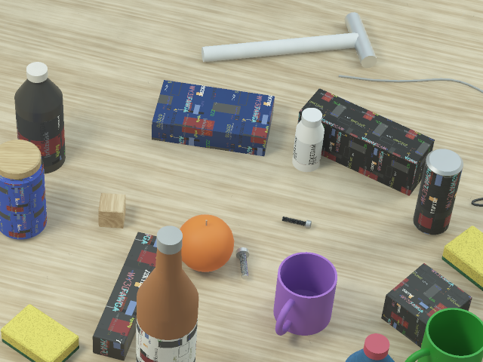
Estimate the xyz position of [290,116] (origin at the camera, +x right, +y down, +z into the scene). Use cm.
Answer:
(7.6, -10.1, 225.9)

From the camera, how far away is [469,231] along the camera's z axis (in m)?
2.072

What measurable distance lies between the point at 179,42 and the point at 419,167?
1.579 ft

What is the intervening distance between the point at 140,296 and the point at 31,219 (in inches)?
13.32

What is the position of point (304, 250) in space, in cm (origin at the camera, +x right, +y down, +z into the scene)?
(9.1, 10.0, 206.8)

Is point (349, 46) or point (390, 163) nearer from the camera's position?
point (390, 163)

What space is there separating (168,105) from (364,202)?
33.5cm

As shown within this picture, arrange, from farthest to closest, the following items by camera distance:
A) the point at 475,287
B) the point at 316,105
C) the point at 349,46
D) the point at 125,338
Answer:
1. the point at 349,46
2. the point at 316,105
3. the point at 475,287
4. the point at 125,338

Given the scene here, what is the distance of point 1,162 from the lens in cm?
196.1

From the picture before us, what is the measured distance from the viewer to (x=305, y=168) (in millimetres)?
2171

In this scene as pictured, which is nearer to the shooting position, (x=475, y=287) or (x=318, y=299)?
(x=318, y=299)

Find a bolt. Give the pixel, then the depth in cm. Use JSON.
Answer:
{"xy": [243, 257], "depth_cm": 203.4}

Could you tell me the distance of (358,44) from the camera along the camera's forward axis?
235.4cm

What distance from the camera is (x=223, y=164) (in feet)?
7.144

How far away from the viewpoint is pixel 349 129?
84.52 inches

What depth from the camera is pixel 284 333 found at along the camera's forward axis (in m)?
1.936

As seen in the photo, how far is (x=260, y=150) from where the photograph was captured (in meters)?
2.185

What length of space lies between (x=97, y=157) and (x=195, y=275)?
0.890 feet
